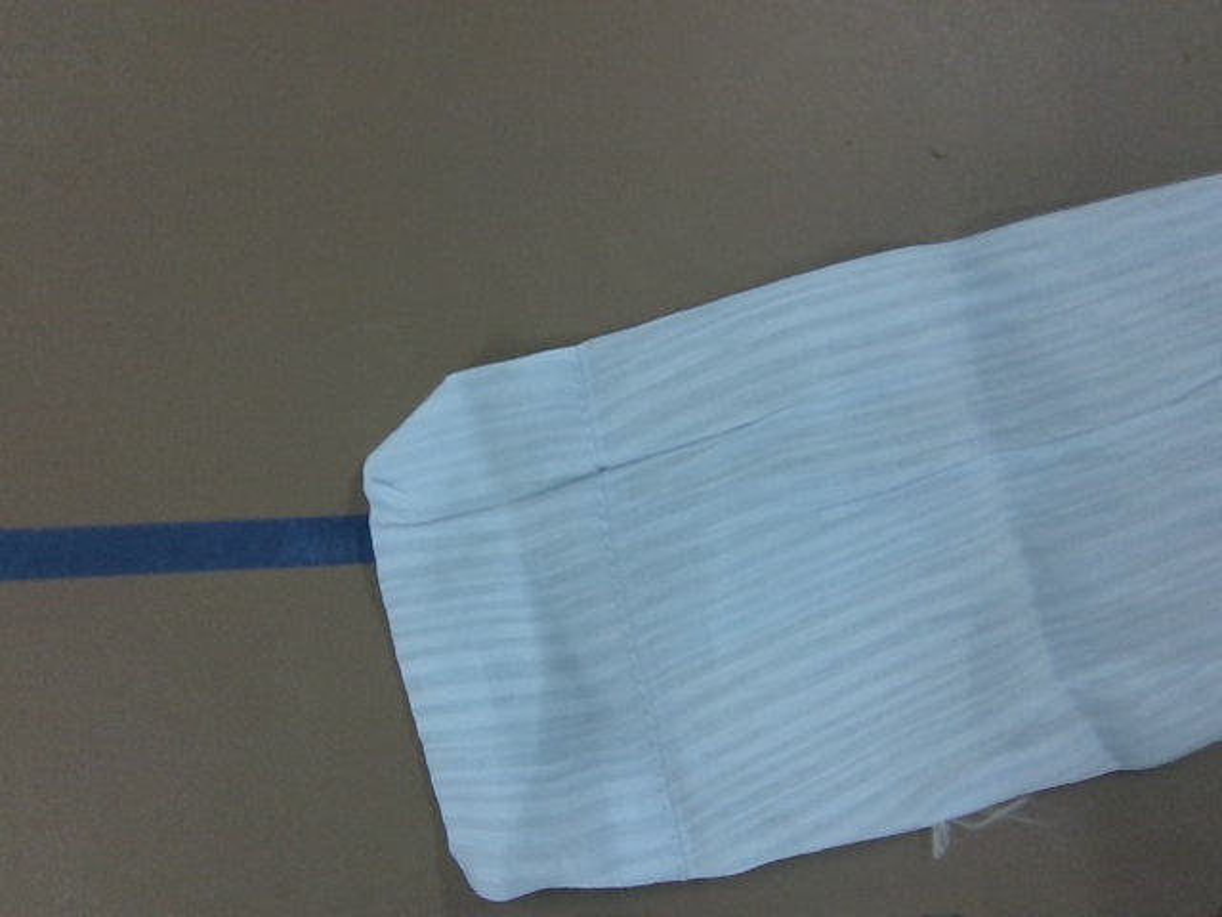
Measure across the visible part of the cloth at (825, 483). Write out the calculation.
True size ≈ 12.2 cm
Edge pixels: (777, 283), (908, 829)
Apparent size = √((908 - 777)² + (829 - 283)²) = 561 px
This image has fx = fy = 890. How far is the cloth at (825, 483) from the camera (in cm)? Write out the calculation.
Distance = focal length · true size / apparent size = 890 · 12.2 / 561 = 19.4 cm
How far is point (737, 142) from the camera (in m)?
0.19
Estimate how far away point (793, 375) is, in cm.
19.1
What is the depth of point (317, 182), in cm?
17.9
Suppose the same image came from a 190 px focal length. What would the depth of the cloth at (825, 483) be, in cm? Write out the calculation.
Distance = focal length · true size / apparent size = 190 · 12.2 / 561 = 4.1 cm
